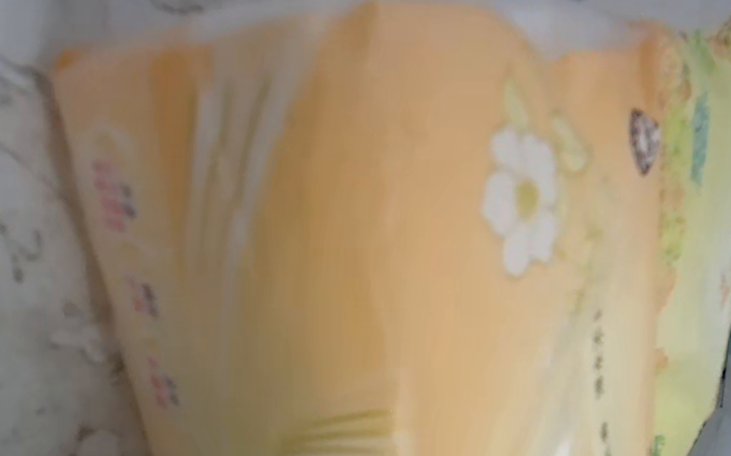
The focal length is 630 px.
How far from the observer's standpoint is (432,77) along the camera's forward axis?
6.9cm

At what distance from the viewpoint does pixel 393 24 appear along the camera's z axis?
0.067 meters

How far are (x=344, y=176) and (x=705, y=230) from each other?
11.4 centimetres

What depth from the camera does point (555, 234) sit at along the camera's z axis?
0.277ft

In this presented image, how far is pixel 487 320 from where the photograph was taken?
0.075m

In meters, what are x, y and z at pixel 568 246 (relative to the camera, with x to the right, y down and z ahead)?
(0.028, 0.003, 0.087)

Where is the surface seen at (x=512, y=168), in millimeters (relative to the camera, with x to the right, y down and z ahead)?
(18, -6, 77)

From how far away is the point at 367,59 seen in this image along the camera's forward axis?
2.56 inches

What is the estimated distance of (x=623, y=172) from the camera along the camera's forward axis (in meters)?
0.106

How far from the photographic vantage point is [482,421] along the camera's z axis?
7.5cm

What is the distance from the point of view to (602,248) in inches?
3.86

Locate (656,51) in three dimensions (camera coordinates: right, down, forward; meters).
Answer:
(0.052, -0.028, 0.118)

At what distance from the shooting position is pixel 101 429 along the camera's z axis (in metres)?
0.088

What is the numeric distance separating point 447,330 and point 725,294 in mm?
123
